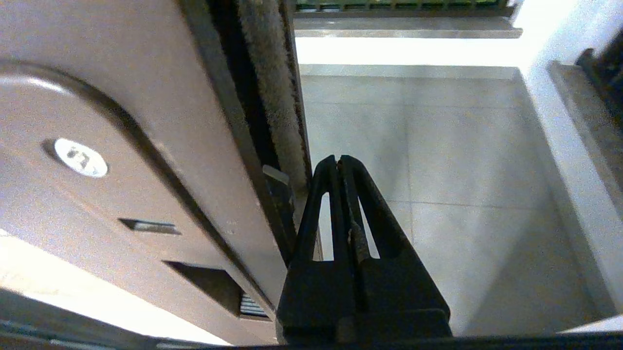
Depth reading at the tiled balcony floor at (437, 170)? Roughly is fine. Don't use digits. Five feet.
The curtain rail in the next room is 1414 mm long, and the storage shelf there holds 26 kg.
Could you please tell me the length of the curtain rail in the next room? 1414 mm
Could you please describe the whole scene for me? The camera looks past a dark gripper toward an area with a grey tiled floor and pale low walls. A brownish-grey metal piece with a screw and rectangular slots fills much of the left side, close to the camera. Part of a greenish grille or railing shows at the top.
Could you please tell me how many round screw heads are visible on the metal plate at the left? One screw head.
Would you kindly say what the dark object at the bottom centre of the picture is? The black gripper.
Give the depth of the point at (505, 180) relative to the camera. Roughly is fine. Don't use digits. Five feet.
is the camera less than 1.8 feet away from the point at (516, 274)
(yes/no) No.
